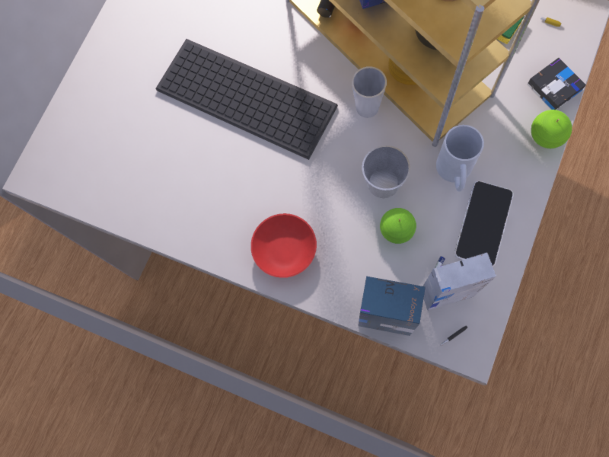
the cup at (368, 86) distance from lens: 1.28 m.
Distance (the mug at (461, 148), the box at (556, 84)): 0.23 m.
front-most of the spot at pixel (381, 409), the bowl at (283, 245): The bowl at (283, 245).
